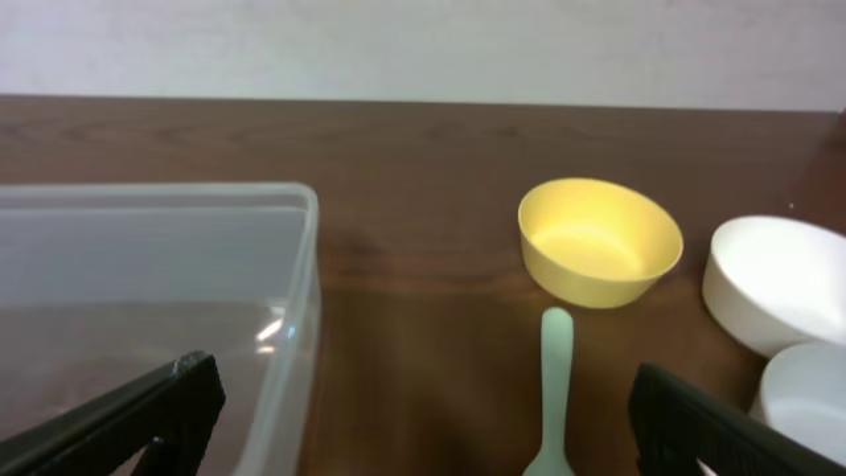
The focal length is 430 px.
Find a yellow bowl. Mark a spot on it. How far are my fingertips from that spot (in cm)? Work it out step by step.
Where the fingertips would meet: pixel (418, 393), depth ≈ 9.5 cm
Yellow bowl: pixel (600, 233), depth ≈ 38.1 cm
Ahead = object depth − fingertip depth = 38.1 − 9.5 = 28.6 cm
Right of the fingertips ≈ 16.2 cm
Down from the fingertips ≈ -3.7 cm
Distance = √(ahead² + right² + down²) = √(28.6² + 16.2² + (-3.7)²) = 33.1 cm
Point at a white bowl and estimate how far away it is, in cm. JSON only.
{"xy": [773, 284], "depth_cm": 33.3}
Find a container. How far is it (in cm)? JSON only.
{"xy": [156, 271], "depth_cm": 30.1}
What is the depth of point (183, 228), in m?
0.277
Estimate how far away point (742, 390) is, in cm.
27.3
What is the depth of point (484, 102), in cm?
57.0
